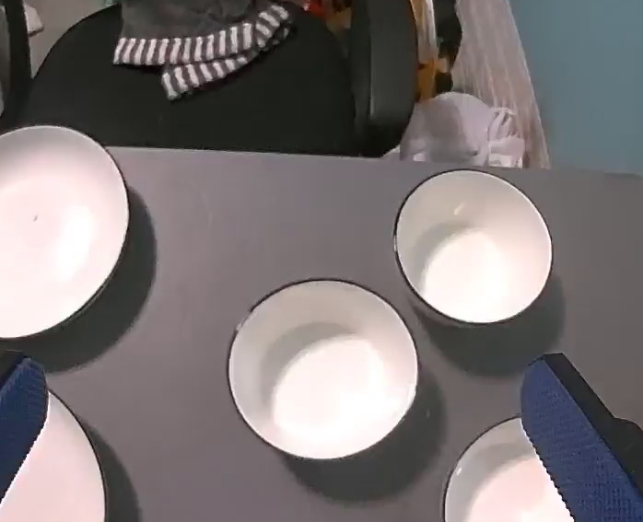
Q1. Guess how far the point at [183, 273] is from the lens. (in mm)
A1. ~389 mm

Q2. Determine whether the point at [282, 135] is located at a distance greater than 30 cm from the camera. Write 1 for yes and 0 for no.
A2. 1

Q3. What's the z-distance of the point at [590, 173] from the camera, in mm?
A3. ~434 mm

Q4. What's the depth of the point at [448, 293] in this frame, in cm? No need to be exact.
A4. ~39 cm

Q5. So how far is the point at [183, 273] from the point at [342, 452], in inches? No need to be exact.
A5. ~6 in

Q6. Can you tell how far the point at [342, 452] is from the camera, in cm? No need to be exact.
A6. ~32 cm

